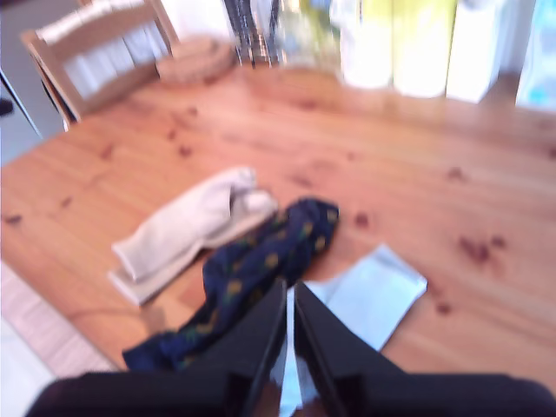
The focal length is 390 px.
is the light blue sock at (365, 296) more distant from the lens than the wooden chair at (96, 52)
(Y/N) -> N.
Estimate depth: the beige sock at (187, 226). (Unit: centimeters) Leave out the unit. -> 51.2
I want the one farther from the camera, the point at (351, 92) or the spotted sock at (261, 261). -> point at (351, 92)
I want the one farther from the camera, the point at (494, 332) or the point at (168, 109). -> point at (168, 109)
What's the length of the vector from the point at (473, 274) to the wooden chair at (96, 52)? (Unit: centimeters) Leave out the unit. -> 88.4
